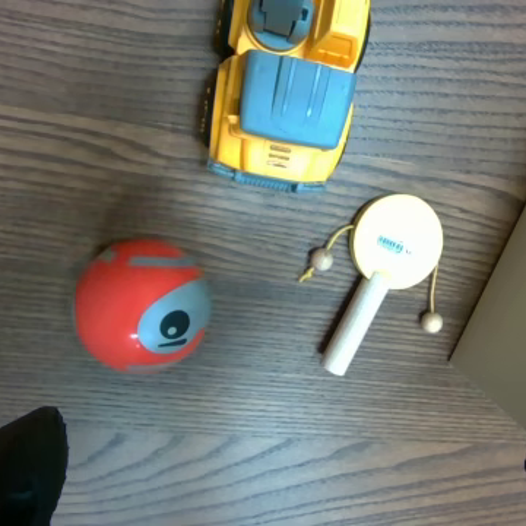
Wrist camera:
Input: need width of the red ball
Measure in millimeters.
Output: 53 mm
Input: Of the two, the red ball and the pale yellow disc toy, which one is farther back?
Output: The pale yellow disc toy
